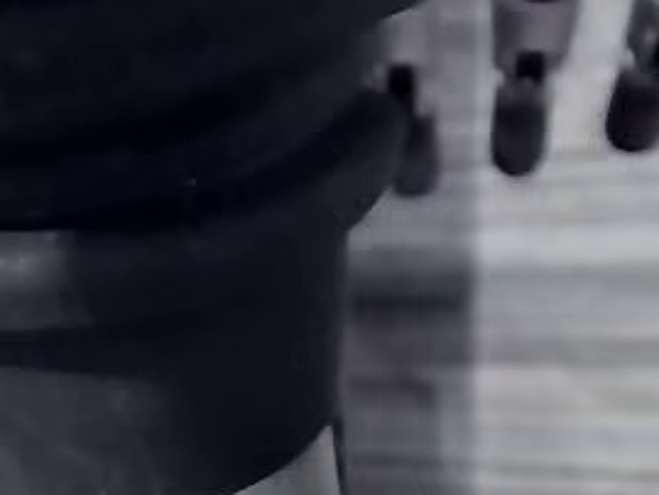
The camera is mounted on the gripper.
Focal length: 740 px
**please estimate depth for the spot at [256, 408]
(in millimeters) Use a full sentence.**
The spot at [256, 408] sits 65 mm from the camera.

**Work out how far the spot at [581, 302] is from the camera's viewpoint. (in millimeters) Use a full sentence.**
As far as I can tell, the spot at [581, 302] is 566 mm from the camera.

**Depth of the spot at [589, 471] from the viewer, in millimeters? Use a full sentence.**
Along the camera's viewing axis, the spot at [589, 471] is 558 mm out.

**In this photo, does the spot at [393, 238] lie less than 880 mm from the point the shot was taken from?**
yes

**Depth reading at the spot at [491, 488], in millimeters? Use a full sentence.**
The camera is separated from the spot at [491, 488] by 598 mm.

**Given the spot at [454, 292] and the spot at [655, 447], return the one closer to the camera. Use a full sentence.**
Comparing how far the spot at [454, 292] and the spot at [655, 447] are from the camera, the nearer is the spot at [655, 447].

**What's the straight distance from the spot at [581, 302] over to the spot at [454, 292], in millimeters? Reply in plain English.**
Straight-line distance, the spot at [581, 302] to the spot at [454, 292]: 110 mm.

